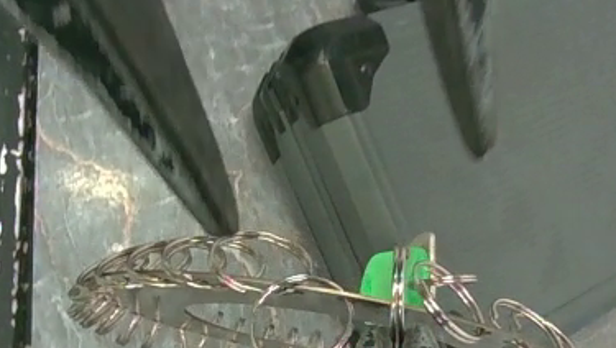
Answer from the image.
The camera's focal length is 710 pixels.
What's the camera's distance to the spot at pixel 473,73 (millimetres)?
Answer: 119mm
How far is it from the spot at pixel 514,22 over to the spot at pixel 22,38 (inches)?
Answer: 10.9in
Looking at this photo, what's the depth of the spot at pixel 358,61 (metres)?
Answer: 0.365m
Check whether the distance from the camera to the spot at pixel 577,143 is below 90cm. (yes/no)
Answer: yes
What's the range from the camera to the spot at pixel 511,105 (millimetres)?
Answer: 396mm
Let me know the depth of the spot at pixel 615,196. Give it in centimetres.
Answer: 41.0cm
